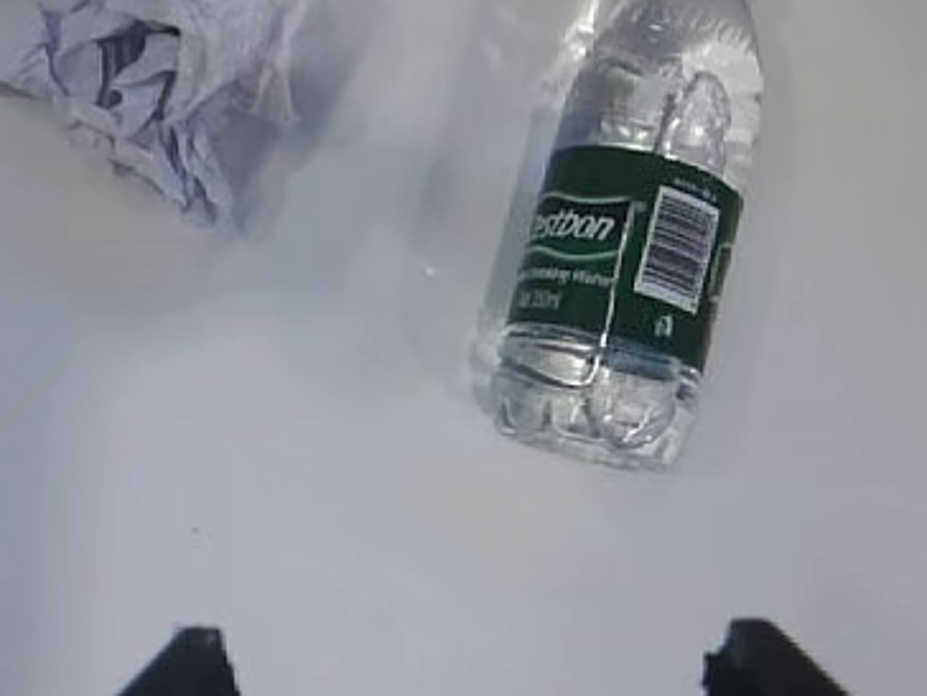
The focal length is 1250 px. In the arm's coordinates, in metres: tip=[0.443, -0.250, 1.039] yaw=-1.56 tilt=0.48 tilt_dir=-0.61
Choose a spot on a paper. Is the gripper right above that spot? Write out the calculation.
Paper: pixel (159, 54)
Going straight down, the gripper lands at: (199, 455)
Gap right in the picture ≈ -0.012 m
Gap up in the picture ≈ 0.105 m
Picture right, in the arm's axes = (cos(yaw), sin(yaw)) = (cos(-1.56), sin(-1.56)) = (0.011, -1.000)
Picture up, in the arm's axes = (-sin(yaw), cos(yaw)) = (1.000, 0.011)
Move = gap right · picture right + gap up · picture up = -0.012 · (0.011, -1.000) + 0.105 · (1.000, 0.011) = (0.105, 0.013) m
Target = tip + move = (0.443, -0.250) + (0.105, 0.013) = (0.548, -0.237) m
Distance to move = √(0.105² + 0.013²) = 0.106 m
Lined up (within 0.02 m)? 0.106 ≥ 0.02, so no
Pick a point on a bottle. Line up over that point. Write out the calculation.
Bottle: pixel (627, 217)
Going straight down, the gripper lands at: (199, 455)
Gap right in the picture ≈ 0.112 m
Gap up in the picture ≈ 0.066 m
Picture right, in the arm's axes = (cos(yaw), sin(yaw)) = (cos(-1.56), sin(-1.56)) = (0.011, -1.000)
Picture up, in the arm's axes = (-sin(yaw), cos(yaw)) = (1.000, 0.011)
Move = gap right · picture right + gap up · picture up = 0.112 · (0.011, -1.000) + 0.066 · (1.000, 0.011) = (0.067, -0.111) m
Target = tip + move = (0.443, -0.250) + (0.067, -0.111) = (0.510, -0.361) m
Distance to move = √(0.067² + (-0.111)²) = 0.130 m
Lined up before moving (within 0.02 m)? 0.130 ≥ 0.02, so no
